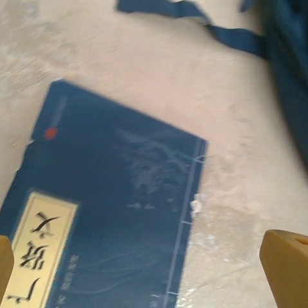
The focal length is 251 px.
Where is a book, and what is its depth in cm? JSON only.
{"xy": [115, 205], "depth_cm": 17.4}
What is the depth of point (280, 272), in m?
0.08
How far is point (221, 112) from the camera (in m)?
0.23
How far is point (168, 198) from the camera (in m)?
0.19
